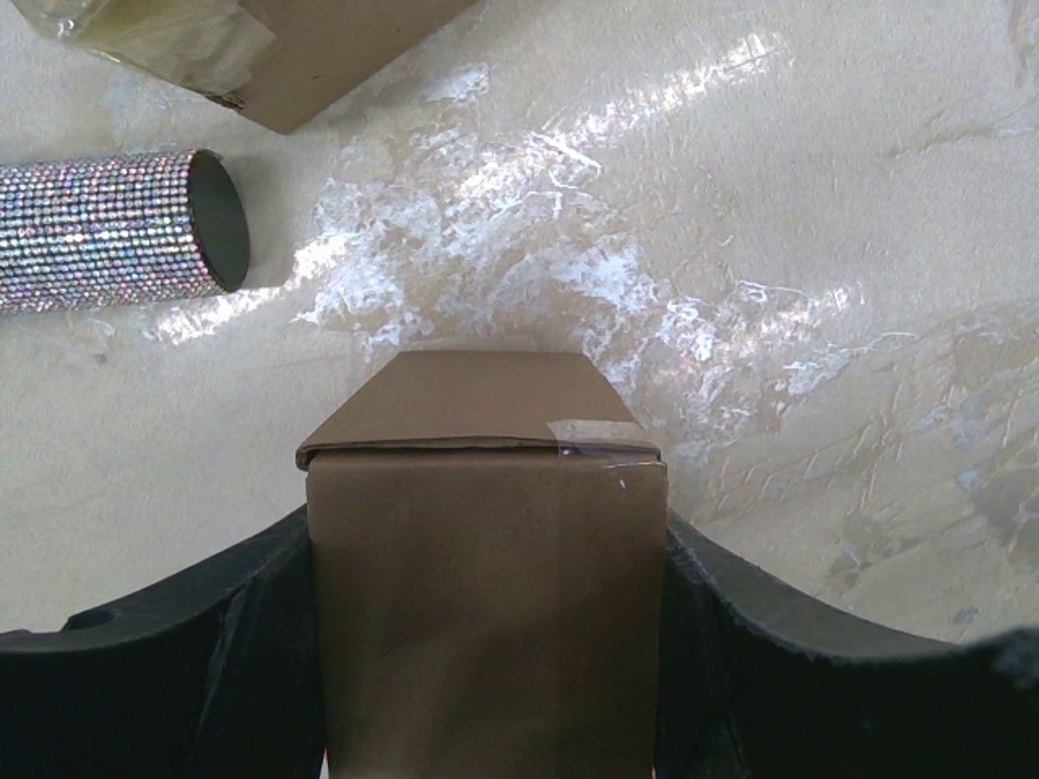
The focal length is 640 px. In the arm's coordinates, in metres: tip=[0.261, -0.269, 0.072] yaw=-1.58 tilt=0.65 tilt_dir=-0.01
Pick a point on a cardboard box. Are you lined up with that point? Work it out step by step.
Cardboard box: at (489, 487)
Going straight down, the gripper lands at: (494, 499)
Gap right in the picture ≈ 0.001 m
Gap up in the picture ≈ 0.017 m
Picture right, in the arm's axes = (cos(yaw), sin(yaw)) = (cos(-1.58), sin(-1.58)) = (-0.009, -1.000)
Picture up, in the arm's axes = (-sin(yaw), cos(yaw)) = (1.000, -0.009)
Move = gap right × picture right + gap up × picture up = 0.001 × (-0.009, -1.000) + 0.017 × (1.000, -0.009) = (0.017, -0.001) m
New position = tip + move = (0.261, -0.269) + (0.017, -0.001) = (0.278, -0.270) m
Length of the move = √(0.017² + (-0.001)²) = 0.017 m
Lined up (within 0.02 m)? 0.017 < 0.02, so yes
